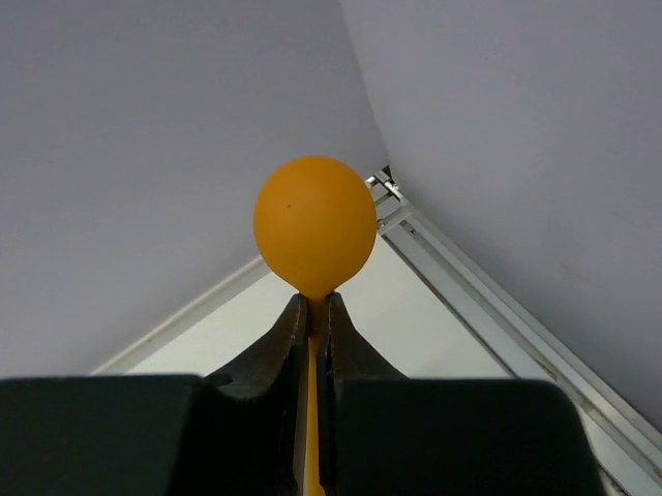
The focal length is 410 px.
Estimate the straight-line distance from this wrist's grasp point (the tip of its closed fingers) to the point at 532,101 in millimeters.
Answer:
163

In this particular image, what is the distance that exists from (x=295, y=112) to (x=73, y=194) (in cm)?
21.0

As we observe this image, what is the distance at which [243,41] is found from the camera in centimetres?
33.0

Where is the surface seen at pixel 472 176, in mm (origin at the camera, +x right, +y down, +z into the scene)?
(113, -61, 330)

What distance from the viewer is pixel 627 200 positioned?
0.199m

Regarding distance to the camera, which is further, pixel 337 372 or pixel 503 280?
pixel 503 280

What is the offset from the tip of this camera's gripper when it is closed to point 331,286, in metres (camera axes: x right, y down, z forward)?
(0.005, -0.007, -0.012)

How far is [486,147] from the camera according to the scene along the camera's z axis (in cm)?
28.6

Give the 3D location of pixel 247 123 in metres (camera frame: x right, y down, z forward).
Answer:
(-0.079, -0.119, 0.380)

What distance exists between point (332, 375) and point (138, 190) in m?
0.350

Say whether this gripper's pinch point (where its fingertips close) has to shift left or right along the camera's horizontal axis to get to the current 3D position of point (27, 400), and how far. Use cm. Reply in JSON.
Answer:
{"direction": "left", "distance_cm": 2.0}

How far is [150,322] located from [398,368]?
29.9 cm

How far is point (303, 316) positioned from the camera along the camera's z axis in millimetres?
119

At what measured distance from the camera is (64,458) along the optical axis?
30 millimetres

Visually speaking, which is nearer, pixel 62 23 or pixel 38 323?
pixel 62 23

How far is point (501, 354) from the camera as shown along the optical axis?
357mm

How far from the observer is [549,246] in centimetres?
29.0

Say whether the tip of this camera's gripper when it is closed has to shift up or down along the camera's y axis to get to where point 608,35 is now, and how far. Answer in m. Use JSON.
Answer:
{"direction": "up", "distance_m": 0.102}

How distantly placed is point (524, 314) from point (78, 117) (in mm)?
408

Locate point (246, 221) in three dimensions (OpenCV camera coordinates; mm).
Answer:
(-97, -33, 458)

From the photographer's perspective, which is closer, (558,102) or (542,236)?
(558,102)

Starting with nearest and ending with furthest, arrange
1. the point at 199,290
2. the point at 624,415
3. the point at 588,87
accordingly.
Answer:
the point at 588,87
the point at 624,415
the point at 199,290

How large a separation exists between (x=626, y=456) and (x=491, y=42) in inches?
11.63

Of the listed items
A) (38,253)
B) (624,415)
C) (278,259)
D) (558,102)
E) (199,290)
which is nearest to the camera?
(278,259)

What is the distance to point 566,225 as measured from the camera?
258mm

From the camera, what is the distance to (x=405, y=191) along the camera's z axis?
49.8 cm

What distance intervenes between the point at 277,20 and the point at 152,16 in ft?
0.319
